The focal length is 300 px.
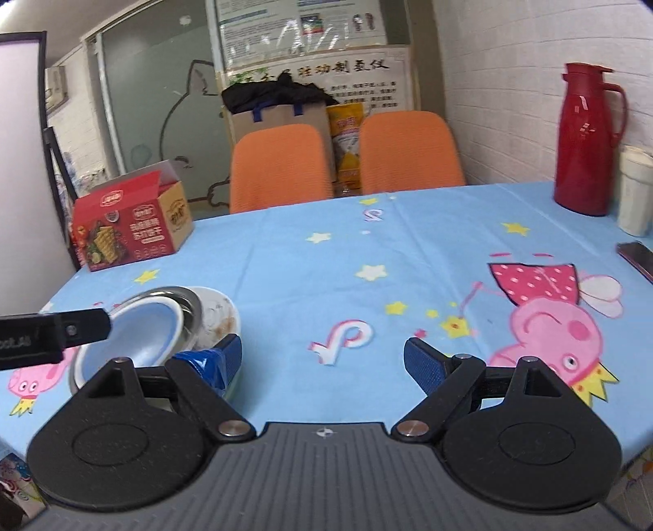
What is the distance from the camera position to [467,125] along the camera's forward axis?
1.10 metres

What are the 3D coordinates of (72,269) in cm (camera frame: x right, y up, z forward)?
(-75.6, -1.2, 68.1)

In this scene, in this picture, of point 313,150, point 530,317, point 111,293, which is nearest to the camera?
point 530,317

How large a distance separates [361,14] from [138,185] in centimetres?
131.3

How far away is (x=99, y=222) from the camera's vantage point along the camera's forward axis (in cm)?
46.3

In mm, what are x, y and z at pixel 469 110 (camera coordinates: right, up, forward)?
(600, 646, 1056)

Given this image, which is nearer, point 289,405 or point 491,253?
point 289,405

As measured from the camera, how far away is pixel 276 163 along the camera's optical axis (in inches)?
39.37

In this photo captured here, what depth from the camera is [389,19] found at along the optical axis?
1.08 m

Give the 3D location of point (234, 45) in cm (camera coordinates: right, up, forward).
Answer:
(-44.6, 108.0, 116.5)

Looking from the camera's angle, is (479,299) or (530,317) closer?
(530,317)

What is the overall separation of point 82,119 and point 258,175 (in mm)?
1491

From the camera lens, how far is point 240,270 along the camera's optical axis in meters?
0.42

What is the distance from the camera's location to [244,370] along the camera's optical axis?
0.26 m

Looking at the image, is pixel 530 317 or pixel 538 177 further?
pixel 538 177

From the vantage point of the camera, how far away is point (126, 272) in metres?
0.48

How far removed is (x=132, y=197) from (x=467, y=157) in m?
1.26

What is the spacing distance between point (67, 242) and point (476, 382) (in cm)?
98.5

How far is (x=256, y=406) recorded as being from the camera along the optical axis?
221 mm

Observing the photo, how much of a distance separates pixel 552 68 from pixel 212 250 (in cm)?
90.4

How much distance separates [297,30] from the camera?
1134 millimetres

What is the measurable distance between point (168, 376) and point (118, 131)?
77.02 inches

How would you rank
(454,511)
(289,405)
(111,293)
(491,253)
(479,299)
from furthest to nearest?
(111,293)
(491,253)
(479,299)
(289,405)
(454,511)
